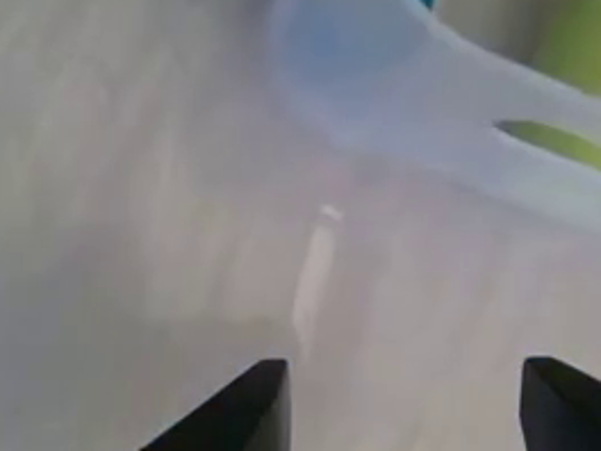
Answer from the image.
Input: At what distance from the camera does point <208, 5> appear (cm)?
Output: 17.6 cm
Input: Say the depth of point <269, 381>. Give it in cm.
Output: 9.5 cm
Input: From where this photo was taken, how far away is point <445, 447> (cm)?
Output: 18.5 cm
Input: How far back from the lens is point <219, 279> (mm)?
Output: 172 mm
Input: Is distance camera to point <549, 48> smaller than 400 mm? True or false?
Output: true
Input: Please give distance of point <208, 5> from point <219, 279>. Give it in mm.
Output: 63 mm
